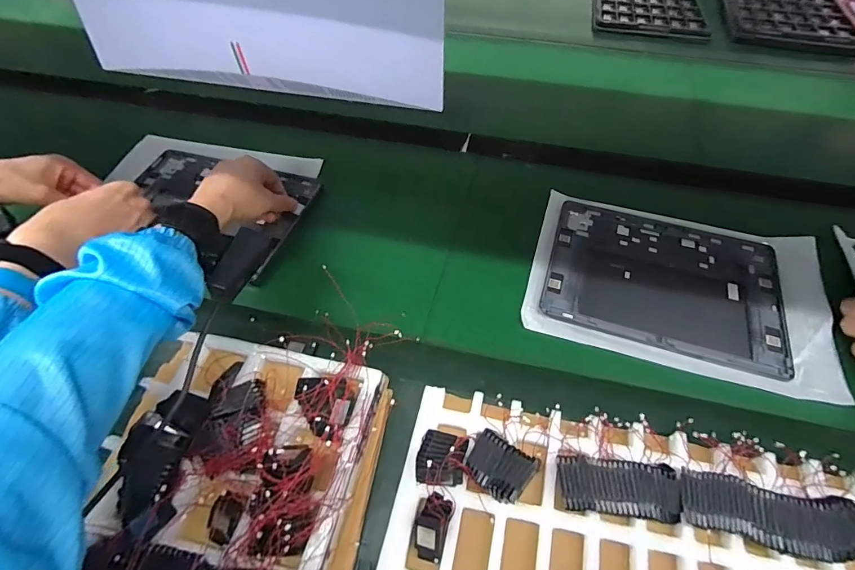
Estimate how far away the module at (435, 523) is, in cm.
31.2
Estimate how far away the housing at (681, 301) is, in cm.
48.4
